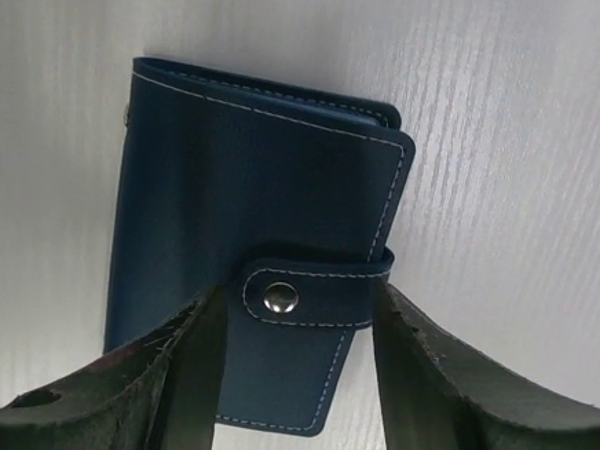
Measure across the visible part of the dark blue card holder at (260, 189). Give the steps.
Real size ≈ 7.6 cm
Opposite edges: (115, 225), (377, 277)
Size in pixels = √((377 - 115)² + (277 - 225)²) = 267 px
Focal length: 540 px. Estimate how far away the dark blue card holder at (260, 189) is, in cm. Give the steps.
Distance = focal length · real size / size in pixels = 540 · 7.6 / 267 = 15.4 cm
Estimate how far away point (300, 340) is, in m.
0.160
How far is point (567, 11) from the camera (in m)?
0.146
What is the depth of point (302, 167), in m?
0.141
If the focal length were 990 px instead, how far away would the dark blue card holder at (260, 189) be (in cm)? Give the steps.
Distance = focal length · real size / size in pixels = 990 · 7.6 / 267 = 28.2 cm
